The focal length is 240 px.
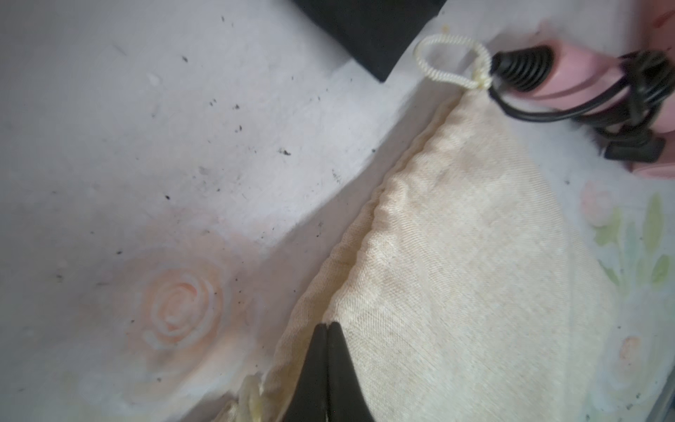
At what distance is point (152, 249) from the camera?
107 mm

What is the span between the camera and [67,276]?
0.099m

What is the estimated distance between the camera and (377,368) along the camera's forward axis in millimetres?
113

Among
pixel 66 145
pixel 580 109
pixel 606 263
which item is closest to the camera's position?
pixel 66 145

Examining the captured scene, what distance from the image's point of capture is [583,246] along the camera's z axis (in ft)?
0.605

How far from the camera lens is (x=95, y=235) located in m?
0.101

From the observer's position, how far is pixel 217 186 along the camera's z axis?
114 mm

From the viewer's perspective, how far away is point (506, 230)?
14.3cm

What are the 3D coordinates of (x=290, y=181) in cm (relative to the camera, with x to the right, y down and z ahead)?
(-2.0, -1.1, 12.3)

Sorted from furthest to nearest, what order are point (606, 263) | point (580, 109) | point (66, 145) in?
point (606, 263)
point (580, 109)
point (66, 145)

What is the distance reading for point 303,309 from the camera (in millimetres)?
115

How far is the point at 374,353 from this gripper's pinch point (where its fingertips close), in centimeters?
3.2

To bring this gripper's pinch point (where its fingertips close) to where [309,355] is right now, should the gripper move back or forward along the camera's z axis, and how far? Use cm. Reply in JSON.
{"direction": "back", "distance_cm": 1.9}

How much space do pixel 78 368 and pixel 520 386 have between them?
234 mm

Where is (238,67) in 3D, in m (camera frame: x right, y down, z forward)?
(-0.044, -0.062, 0.114)

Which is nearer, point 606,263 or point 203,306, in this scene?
point 203,306

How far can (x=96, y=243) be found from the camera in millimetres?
101

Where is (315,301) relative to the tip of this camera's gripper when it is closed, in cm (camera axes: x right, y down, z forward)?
(-0.7, -0.6, 2.1)

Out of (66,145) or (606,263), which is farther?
(606,263)

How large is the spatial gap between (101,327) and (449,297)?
0.548 feet

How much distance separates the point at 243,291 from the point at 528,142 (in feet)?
0.684

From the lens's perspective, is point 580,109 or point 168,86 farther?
point 580,109

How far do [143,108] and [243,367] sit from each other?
12.3 cm

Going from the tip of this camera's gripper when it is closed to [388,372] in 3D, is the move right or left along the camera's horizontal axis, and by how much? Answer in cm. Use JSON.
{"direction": "right", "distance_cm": 2.8}

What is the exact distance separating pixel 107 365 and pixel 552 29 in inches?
13.00

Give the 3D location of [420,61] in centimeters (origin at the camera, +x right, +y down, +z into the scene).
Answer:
(5.1, -7.7, 13.5)

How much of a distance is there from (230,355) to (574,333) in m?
0.234
